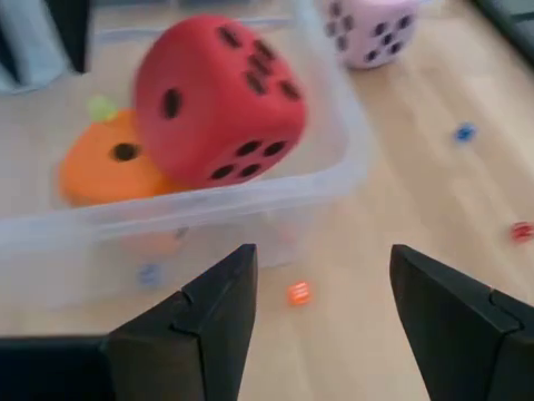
Looking at the picture, what's the actual width of the red die at 218,99 (cm)?
Answer: Around 10.3 cm.
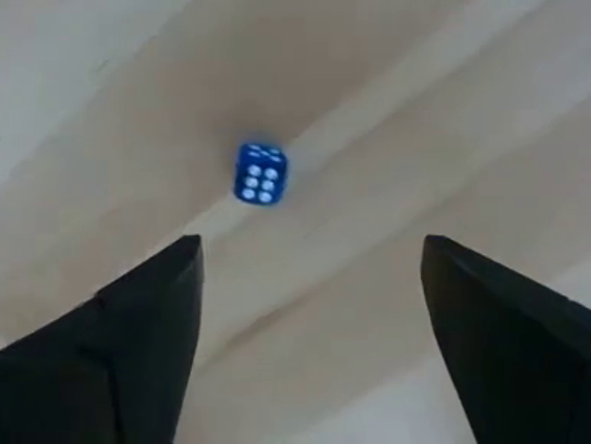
Looking at the picture, what's the actual width of the tiny blue die at 257,174 (cm)?
Answer: Around 1.4 cm.
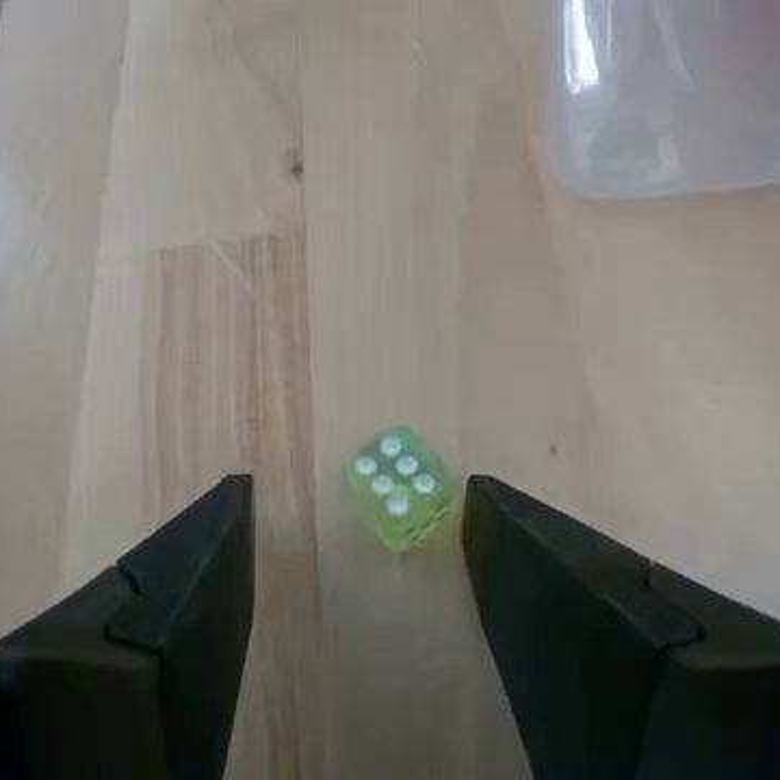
Looking at the picture, what's the actual width of the tiny green die at 401,488 (cm)?
Answer: Around 1.5 cm.
